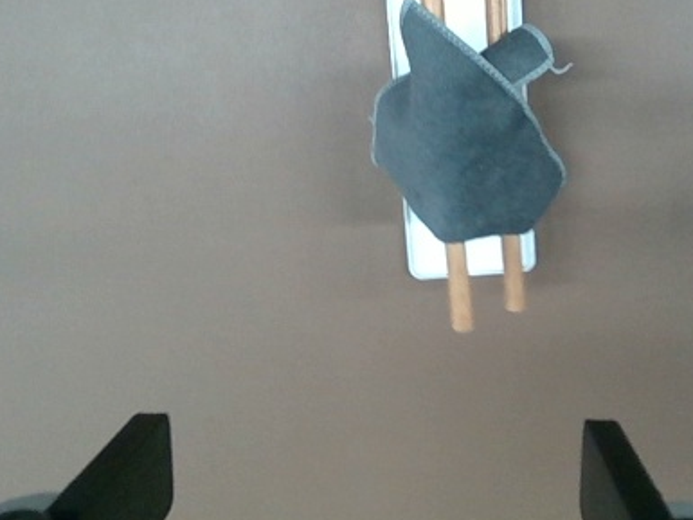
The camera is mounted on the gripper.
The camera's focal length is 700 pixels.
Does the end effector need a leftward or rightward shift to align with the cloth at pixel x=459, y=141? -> Right
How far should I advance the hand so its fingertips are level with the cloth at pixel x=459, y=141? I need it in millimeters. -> About 286 mm
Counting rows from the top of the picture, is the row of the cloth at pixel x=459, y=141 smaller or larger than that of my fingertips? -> Smaller
